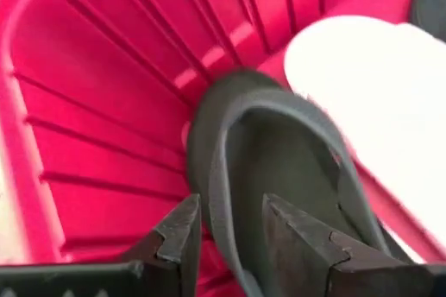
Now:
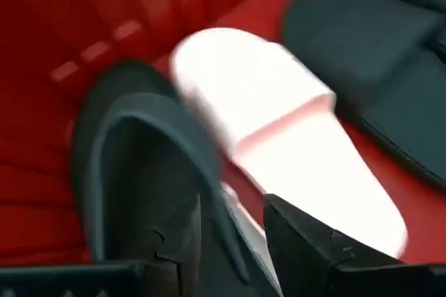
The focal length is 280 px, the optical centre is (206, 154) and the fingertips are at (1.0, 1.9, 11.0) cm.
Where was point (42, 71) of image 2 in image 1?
[167, 77]
